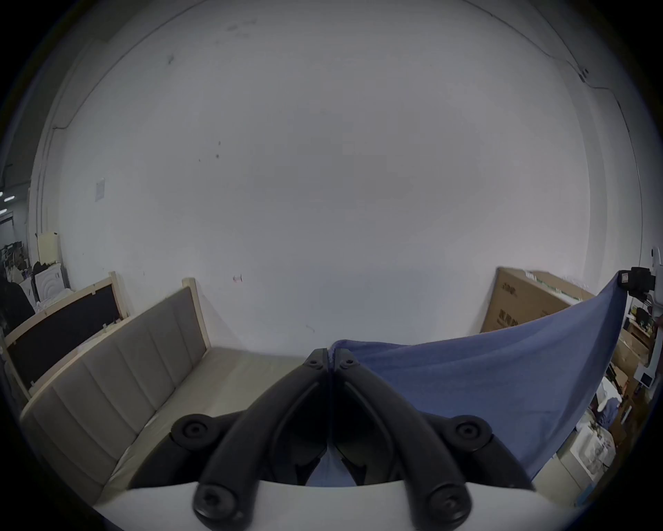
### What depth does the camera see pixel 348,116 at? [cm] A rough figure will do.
Close to 63cm.

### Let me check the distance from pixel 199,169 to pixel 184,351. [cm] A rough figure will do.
84cm

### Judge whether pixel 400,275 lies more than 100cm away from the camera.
No

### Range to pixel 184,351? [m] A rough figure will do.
0.69m or so.

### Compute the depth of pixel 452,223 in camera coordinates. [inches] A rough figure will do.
I'd estimate 29in.

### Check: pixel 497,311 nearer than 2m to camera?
Yes

